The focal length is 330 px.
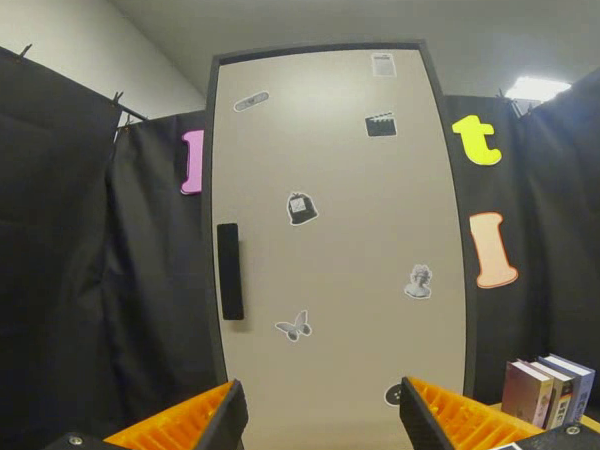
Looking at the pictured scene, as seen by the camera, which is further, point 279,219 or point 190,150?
point 190,150

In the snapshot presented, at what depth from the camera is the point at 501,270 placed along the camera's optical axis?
3.119ft

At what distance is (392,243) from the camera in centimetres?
40.5

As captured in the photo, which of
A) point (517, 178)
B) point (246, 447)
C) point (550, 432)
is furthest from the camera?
point (517, 178)

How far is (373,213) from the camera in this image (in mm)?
414

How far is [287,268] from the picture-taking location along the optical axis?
415 mm

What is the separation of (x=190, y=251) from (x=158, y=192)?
1.063 feet

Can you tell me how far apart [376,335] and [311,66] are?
45.9 centimetres

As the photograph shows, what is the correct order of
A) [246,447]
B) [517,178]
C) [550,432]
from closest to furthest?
[550,432]
[246,447]
[517,178]

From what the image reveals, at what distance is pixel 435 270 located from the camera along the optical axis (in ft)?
1.285

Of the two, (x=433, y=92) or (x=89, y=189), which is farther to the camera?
(x=89, y=189)

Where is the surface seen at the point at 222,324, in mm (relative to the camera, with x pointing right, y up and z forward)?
(-106, -151, 412)

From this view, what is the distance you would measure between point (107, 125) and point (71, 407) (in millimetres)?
1435

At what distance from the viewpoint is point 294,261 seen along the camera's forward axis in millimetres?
416

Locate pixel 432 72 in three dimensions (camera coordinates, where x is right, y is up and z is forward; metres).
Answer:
(0.201, 0.280, 0.433)

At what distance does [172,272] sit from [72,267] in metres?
0.441

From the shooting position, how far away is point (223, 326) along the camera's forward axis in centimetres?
41.1

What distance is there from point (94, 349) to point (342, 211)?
1.259 meters

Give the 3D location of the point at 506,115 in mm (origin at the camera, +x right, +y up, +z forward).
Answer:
(780, 504, 1017)

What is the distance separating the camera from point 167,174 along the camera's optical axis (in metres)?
1.289

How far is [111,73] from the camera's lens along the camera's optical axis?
155.1 cm

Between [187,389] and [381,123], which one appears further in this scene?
[187,389]

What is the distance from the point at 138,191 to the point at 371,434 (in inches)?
52.39
